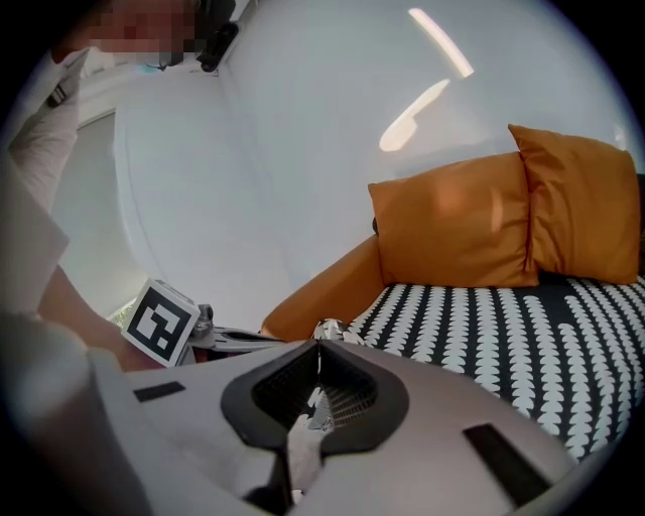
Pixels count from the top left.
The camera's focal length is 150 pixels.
Less than 40 cm between the lens and the spot at (x=287, y=188)? Write 1 for yes and 0 for no.
=> 0
Less than 22 cm between the lens and the spot at (x=405, y=225)? Write 1 for yes and 0 for no.
=> 0
Less than 9 cm between the lens and the spot at (x=219, y=356)? Write 1 for yes and 0 for no.
=> 0
Less than 100 cm between the lens and the spot at (x=339, y=199)? Write 1 for yes and 0 for no.
=> 1
Less than 120 cm between the lens and the spot at (x=375, y=284)? Write 1 for yes and 0 for no.
=> 1
Less than 4 cm between the lens and the spot at (x=371, y=369)? Write 1 for yes and 0 for no.
=> 0
What distance is the spot at (x=309, y=259) from the camera at? No need to be exact. Tell me briefly.
=> Estimated at 114 cm.
